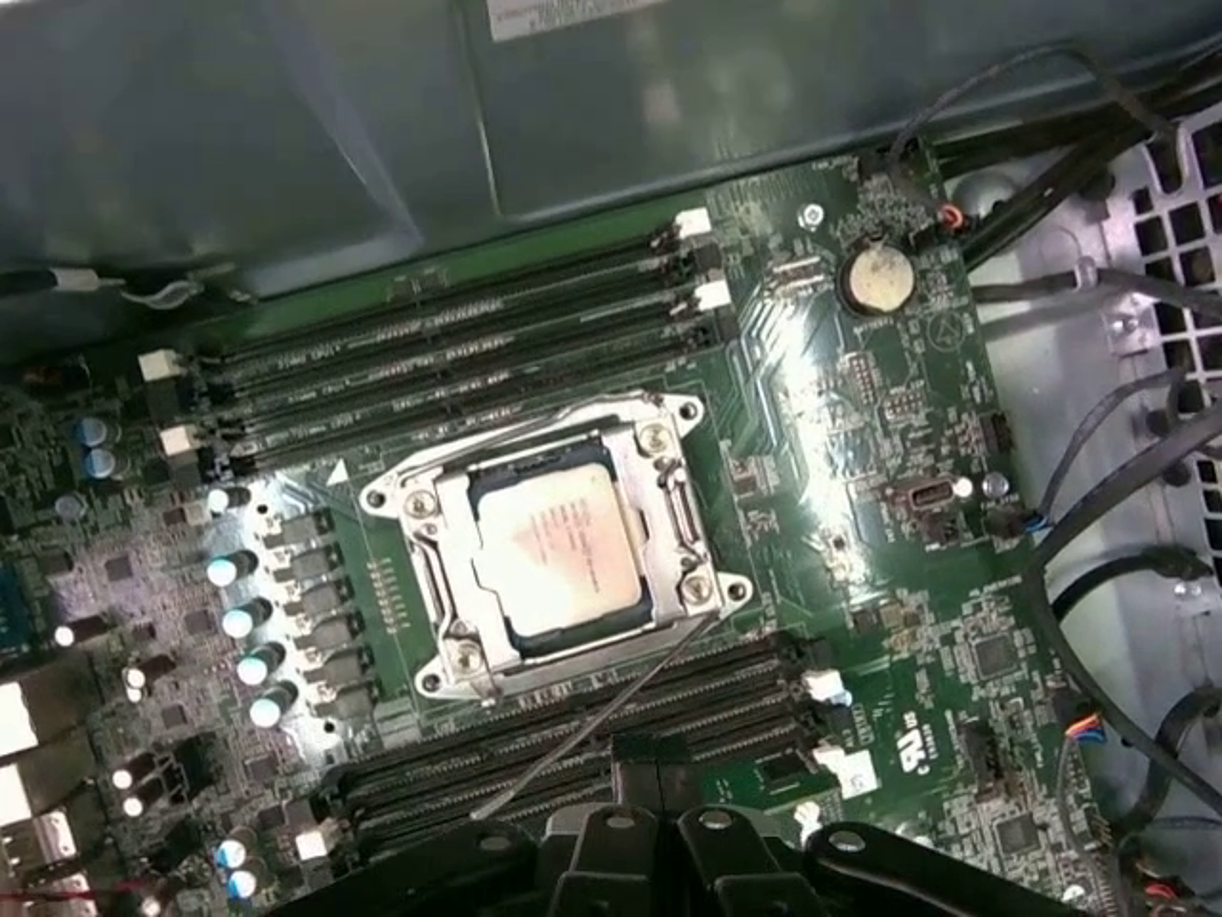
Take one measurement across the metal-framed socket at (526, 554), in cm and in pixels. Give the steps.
Actual size: about 8.2 cm
Endpoints: (421, 586), (695, 503)
Size in the image = sqrt((695 - 421)^2 + (586 - 503)^2) = 286 px
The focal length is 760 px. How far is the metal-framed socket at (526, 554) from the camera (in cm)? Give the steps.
Depth = focal length * actual size / size in the image = 760 * 8.2 / 286 = 21.8 cm
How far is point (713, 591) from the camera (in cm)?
22.3
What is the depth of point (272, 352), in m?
0.21
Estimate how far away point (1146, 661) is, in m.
0.26
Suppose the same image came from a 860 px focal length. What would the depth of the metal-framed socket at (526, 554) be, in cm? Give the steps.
Depth = focal length * actual size / size in the image = 860 * 8.2 / 286 = 24.7 cm
